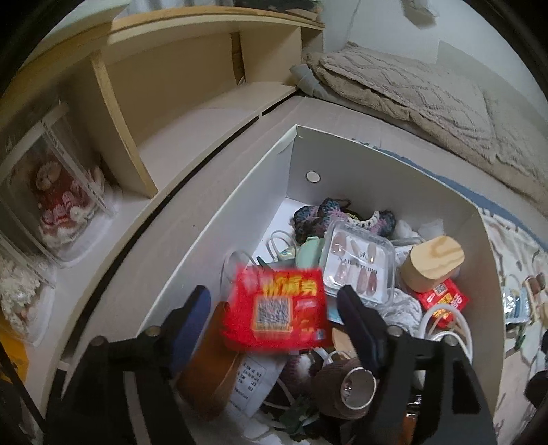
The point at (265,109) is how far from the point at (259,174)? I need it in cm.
44.5
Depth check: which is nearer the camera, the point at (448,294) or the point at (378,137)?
point at (448,294)
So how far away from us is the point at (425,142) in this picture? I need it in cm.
48.4
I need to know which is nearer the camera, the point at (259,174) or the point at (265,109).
point at (259,174)
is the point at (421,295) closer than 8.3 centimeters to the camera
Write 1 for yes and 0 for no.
0
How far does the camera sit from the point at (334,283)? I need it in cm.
15.9
